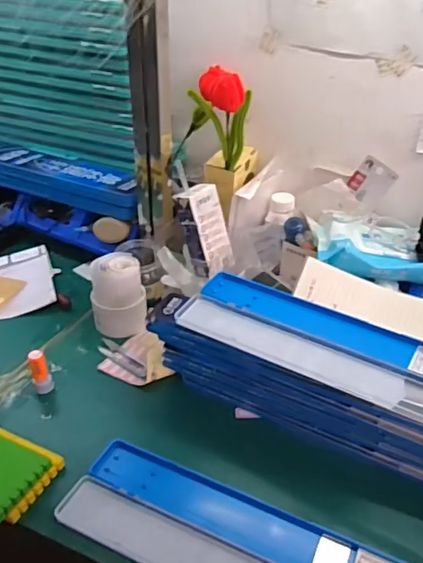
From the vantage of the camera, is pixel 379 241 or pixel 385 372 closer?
pixel 385 372

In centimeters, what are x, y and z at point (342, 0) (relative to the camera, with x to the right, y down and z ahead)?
(17.5, -37.3, 69.3)

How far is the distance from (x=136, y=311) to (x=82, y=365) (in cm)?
10.6

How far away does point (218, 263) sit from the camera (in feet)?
2.546

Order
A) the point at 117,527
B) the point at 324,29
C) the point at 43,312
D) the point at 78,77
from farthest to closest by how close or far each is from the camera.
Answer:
the point at 78,77
the point at 43,312
the point at 324,29
the point at 117,527

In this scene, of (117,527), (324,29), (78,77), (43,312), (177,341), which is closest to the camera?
(117,527)

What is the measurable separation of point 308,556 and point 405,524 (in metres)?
0.119

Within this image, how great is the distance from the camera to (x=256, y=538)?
1.674ft

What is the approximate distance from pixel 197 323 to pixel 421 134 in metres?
0.425

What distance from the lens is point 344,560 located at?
1.591ft

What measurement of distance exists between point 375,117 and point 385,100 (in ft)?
0.085

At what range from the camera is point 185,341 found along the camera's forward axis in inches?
24.80

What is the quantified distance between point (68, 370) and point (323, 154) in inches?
19.39

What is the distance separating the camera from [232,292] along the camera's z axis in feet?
2.093

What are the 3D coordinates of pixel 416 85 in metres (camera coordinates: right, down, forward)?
(0.281, -0.267, 0.699)

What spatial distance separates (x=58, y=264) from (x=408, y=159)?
0.589 meters

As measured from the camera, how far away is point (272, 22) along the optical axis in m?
0.752

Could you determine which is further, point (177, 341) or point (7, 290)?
point (7, 290)

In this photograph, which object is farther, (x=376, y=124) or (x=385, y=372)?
(x=376, y=124)

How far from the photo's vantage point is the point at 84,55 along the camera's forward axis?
32.81 inches

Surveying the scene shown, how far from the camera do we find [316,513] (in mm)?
559

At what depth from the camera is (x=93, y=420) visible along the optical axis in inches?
25.56

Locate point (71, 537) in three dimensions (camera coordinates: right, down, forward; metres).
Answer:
(-0.138, 0.253, 0.508)
